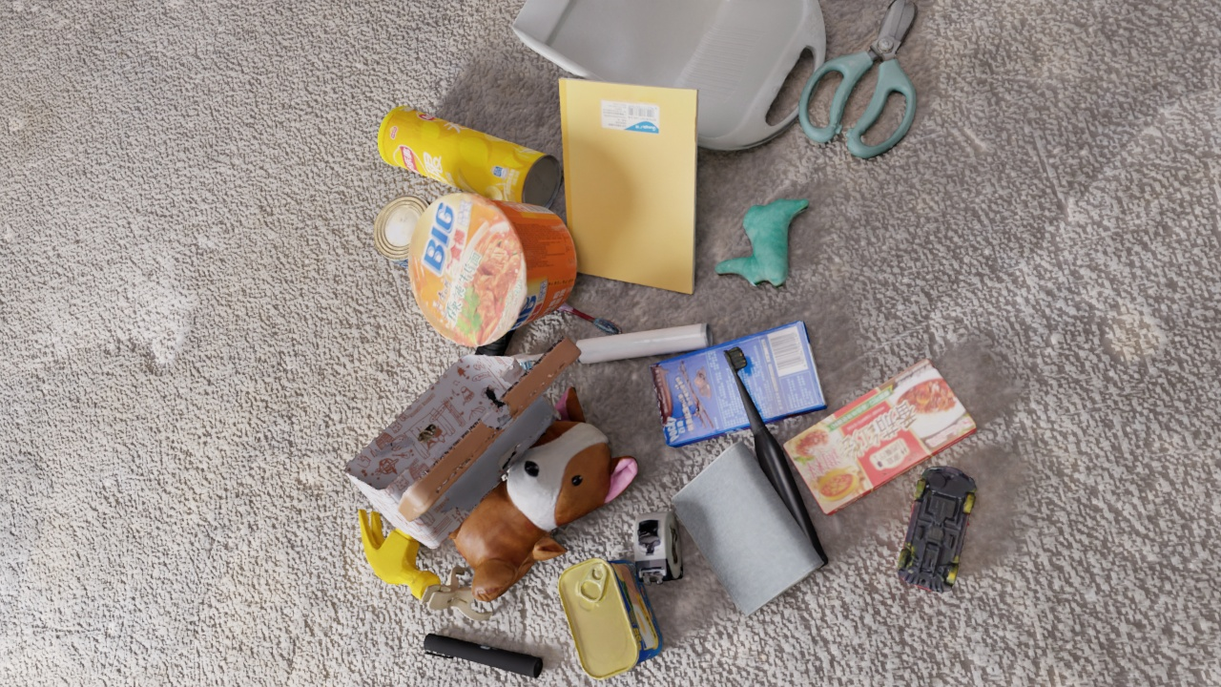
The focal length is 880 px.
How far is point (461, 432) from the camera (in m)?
0.716
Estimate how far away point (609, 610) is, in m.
0.784
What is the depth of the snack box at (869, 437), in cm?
78.8
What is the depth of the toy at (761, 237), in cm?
86.5
